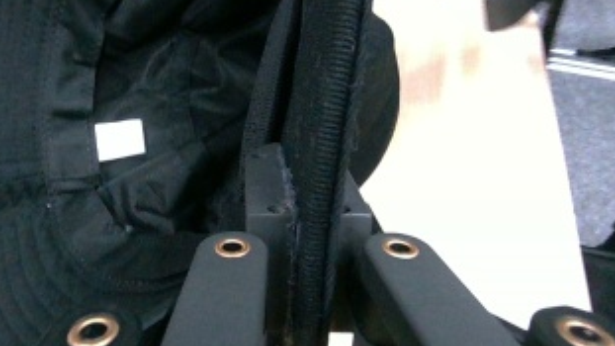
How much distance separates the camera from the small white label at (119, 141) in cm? 26.0cm
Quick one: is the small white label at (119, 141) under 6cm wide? yes
